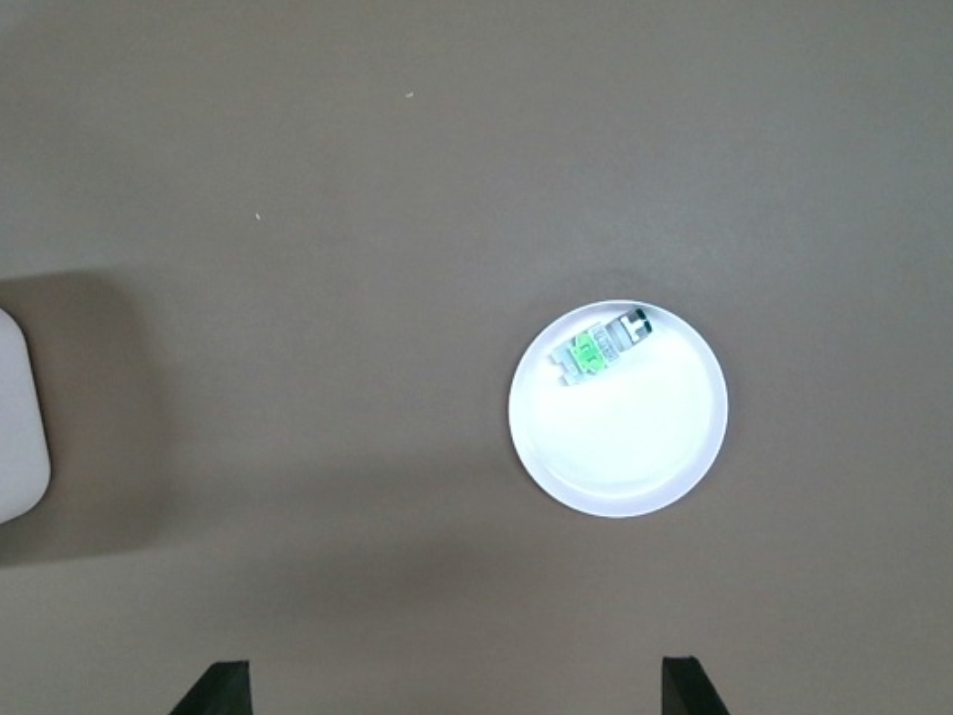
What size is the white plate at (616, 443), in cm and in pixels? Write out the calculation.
Real span: about 18.4 cm
Opposite edges: (509, 409), (726, 409)
Span in the image = 726 - 509 = 217 px
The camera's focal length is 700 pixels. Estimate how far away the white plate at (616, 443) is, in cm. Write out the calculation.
Distance from the camera = focal length * real span / span in the image = 700 * 18.4 / 217 = 59.4 cm
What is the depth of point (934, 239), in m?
0.58
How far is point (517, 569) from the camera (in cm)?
62.7
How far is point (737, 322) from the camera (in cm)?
59.5
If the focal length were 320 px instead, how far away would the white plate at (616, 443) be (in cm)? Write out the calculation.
Distance from the camera = focal length * real span / span in the image = 320 * 18.4 / 217 = 27.1 cm
